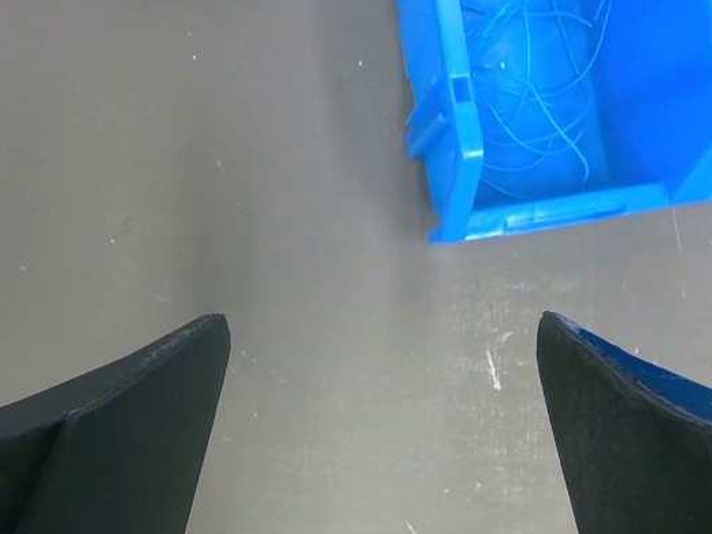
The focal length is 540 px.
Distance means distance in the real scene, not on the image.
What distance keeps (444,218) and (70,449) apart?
0.231m

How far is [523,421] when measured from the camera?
35.4 cm

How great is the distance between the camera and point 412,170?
13.75 inches

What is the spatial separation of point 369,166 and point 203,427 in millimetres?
243

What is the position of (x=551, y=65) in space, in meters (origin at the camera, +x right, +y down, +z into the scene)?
(0.134, -0.138, 0.358)

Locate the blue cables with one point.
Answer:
(540, 66)

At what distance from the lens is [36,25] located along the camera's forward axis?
1.077ft

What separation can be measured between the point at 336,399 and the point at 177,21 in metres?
0.259

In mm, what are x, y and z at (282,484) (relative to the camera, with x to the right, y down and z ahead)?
(-46, 136, 337)

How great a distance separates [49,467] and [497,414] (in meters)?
0.318

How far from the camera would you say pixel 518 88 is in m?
0.355

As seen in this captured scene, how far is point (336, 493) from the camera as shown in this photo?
1.117ft

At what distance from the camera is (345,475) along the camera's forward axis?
34.1cm

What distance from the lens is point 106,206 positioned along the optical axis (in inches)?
12.98

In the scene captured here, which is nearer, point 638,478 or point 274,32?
point 638,478

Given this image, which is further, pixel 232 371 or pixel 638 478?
pixel 232 371

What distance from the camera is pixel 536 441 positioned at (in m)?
0.354

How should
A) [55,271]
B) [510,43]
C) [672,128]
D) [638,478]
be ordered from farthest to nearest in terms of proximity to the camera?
1. [510,43]
2. [55,271]
3. [672,128]
4. [638,478]
